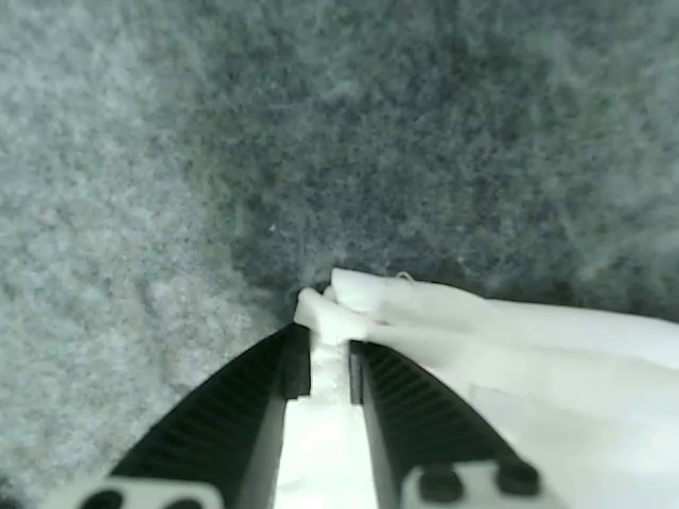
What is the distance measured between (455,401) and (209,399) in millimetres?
52

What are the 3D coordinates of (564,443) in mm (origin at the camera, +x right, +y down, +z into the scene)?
(66, 55, 140)

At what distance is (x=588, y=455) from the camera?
0.141 m

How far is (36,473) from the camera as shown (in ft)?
0.573

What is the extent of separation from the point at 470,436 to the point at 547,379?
5.3 cm

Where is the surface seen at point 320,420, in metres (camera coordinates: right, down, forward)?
(-0.005, 0.048, 0.140)

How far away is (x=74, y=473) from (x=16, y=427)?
0.027 meters

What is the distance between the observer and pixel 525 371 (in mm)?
133

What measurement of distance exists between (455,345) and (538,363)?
2.3cm

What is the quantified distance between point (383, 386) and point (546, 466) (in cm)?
6.9

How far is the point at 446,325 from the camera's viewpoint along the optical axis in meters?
0.131

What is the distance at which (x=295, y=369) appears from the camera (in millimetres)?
121

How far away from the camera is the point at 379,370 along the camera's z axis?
11.5 centimetres

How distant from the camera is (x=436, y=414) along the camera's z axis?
0.098m

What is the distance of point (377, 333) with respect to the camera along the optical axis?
0.428ft

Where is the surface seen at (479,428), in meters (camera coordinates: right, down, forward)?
(0.028, 0.034, 0.094)

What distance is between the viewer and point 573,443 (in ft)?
0.459
